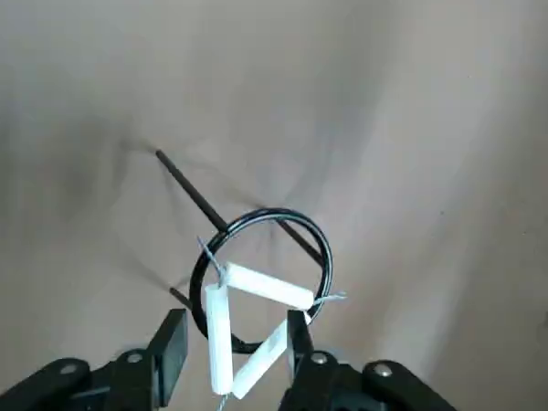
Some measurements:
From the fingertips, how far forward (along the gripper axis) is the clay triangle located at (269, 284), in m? approx. 0.015 m
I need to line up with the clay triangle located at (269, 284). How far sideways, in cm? right: 1.4 cm
